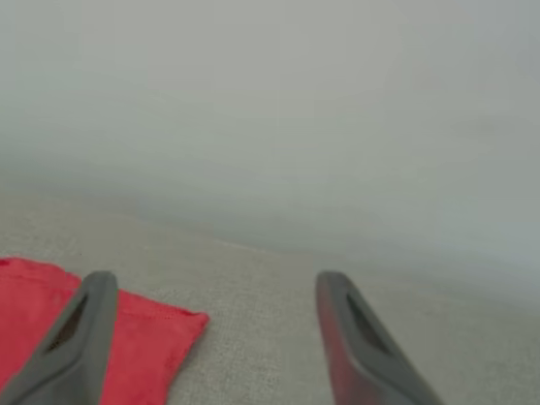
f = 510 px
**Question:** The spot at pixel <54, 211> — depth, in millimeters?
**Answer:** 403 millimeters

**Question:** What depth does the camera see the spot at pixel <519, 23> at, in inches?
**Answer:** 14.8 inches

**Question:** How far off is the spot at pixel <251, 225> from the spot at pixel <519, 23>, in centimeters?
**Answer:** 31.0 centimeters

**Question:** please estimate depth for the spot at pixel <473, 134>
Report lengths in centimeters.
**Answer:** 43.8 centimeters

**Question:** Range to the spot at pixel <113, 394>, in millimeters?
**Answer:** 283 millimeters

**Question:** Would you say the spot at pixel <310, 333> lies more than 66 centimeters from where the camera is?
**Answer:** no

